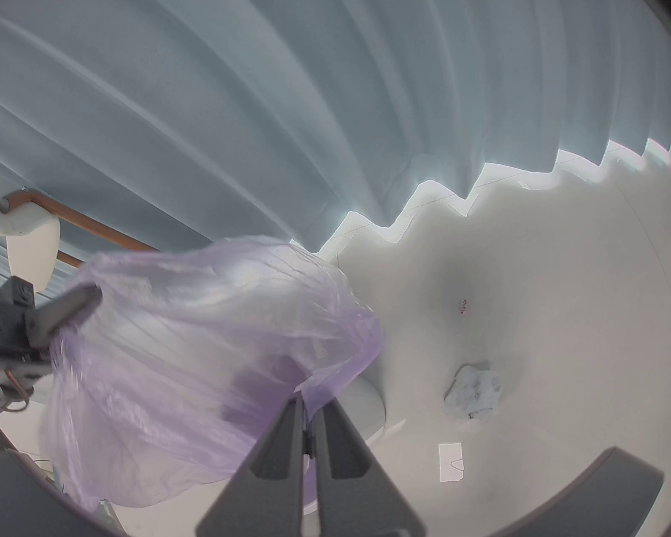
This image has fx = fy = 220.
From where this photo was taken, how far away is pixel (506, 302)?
14.4 inches
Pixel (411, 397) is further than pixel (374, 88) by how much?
2.5 inches
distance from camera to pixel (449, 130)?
14.4 inches
